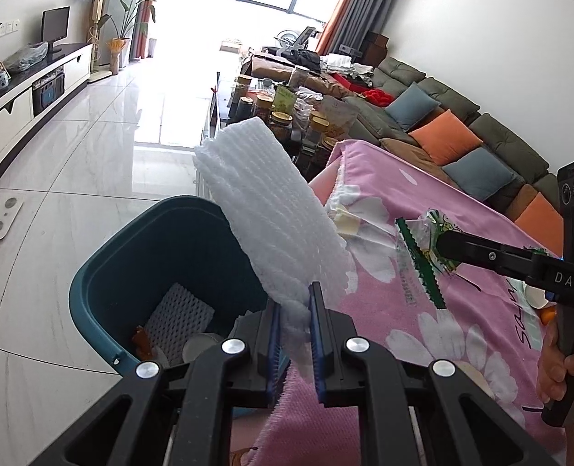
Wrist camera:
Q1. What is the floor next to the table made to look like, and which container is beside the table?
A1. The floor has shiny pale tiles, and a teal bin is beside the table.

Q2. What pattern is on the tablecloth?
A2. It has a pattern of large white flowers.

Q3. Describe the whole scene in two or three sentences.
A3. A black gripper holds up a white cloth in a bright living room, with a teal bin below and a table with a pink cover to the right. Another black gripper at the right holds a small green packet. A sofa with cushions and a TV cabinet are in the background.

Q4. For the log: distance between the pink cloth at (464, 217) and the teal bin at (107, 286) in centimeters? Leave out the unit.
A4. 48

Q5. Is the pink cloth at (464, 217) nearer the camera than the teal bin at (107, 286), or is it the reverse?
A5. teal bin

Q6. Who is nearer to the camera, the spot at (391, 183) or the spot at (412, 283)?
A6. spot at (412, 283)

Q7. how far away is the spot at (439, 314) from the camera in this shot
Measure in centimeters. Leave out the unit.
A7. 22

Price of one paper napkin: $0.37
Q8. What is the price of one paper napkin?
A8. $0.37

